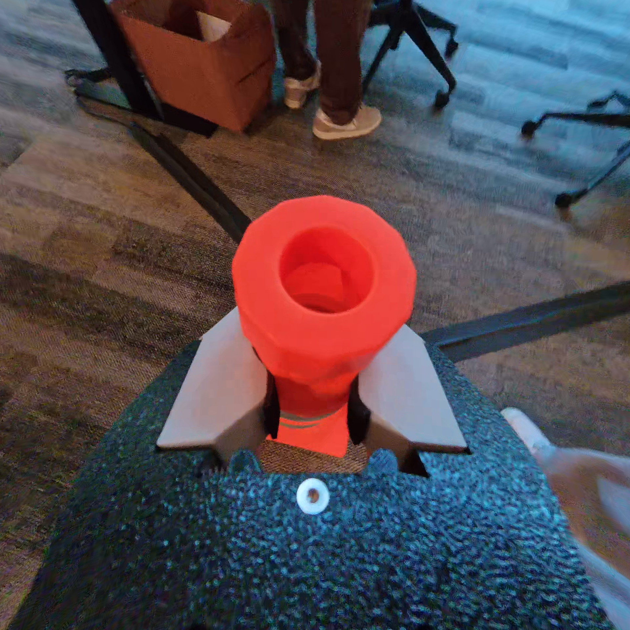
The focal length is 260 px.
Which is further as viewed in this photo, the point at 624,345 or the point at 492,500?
the point at 624,345

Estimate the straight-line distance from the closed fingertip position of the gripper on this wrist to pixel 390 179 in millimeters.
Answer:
1071

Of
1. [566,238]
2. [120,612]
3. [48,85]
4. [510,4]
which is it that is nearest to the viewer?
[120,612]

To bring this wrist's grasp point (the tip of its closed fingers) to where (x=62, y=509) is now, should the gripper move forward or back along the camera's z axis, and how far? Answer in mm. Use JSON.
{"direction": "forward", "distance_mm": 487}

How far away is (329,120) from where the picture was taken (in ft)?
3.329

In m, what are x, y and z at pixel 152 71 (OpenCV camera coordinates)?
(-0.574, -0.862, 0.936)

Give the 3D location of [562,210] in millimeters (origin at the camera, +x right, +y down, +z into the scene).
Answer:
(973, -410, 1041)

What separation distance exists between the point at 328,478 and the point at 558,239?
1353mm

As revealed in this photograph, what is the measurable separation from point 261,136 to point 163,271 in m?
0.675

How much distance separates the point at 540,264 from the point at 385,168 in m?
0.677

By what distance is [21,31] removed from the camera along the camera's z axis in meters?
1.169

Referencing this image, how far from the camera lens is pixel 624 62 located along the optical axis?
4.515ft

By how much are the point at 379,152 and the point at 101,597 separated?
4.247ft

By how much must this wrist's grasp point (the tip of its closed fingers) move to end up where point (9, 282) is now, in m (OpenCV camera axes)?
(-0.937, -0.086, 0.659)

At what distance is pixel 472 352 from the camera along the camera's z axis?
2.745 feet

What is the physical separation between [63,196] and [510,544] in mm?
1342

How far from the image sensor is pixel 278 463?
0.703 metres

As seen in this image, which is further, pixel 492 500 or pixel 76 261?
pixel 76 261

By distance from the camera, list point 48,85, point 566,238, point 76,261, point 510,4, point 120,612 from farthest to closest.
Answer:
point 510,4 → point 48,85 → point 566,238 → point 76,261 → point 120,612

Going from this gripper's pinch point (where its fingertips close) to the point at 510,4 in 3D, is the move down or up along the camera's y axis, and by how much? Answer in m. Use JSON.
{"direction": "up", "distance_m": 1.731}

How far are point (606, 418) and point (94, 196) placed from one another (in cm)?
181.3

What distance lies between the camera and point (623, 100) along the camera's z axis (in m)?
1.095

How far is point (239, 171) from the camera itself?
3.297ft

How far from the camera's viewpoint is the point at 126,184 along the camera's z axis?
37.56 inches

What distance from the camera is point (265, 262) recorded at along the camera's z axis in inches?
2.58

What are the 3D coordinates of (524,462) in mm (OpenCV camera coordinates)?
(47, 33, 60)

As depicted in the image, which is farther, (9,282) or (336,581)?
(9,282)
